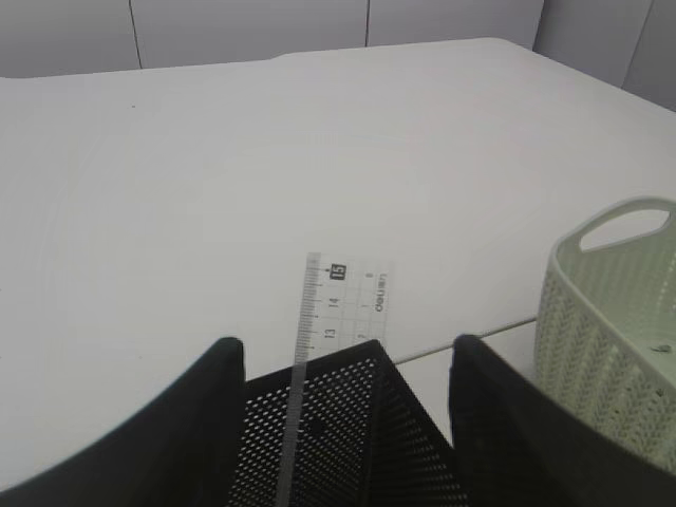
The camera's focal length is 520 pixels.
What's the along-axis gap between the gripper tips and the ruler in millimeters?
49 mm
